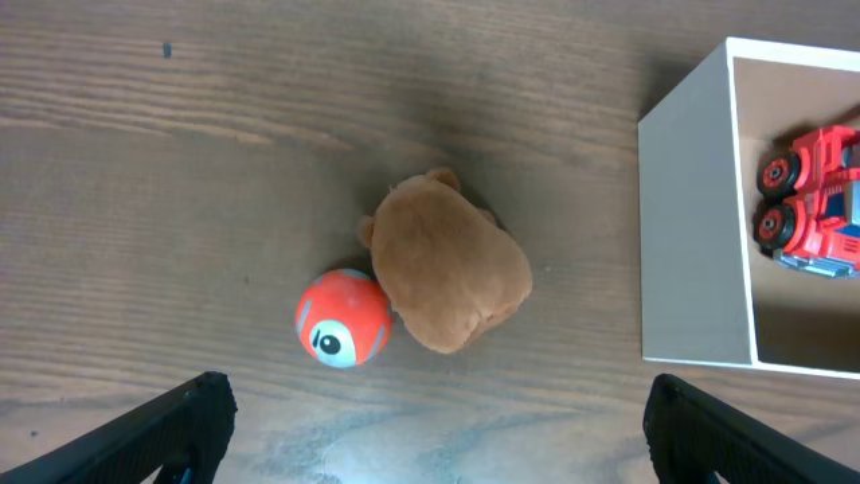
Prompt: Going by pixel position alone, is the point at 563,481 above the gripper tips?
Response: no

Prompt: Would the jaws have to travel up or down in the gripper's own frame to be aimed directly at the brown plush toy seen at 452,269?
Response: down

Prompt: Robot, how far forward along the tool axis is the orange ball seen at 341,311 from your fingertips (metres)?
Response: about 0.134 metres

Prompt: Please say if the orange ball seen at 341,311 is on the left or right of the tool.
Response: left

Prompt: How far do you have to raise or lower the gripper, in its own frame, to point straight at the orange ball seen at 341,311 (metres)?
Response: down 0.072 metres

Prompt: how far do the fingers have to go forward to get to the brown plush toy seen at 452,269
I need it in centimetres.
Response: about 12.7 centimetres

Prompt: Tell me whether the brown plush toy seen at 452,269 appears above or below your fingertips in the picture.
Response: above

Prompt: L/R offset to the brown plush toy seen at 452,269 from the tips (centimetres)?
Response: right 1.0 centimetres

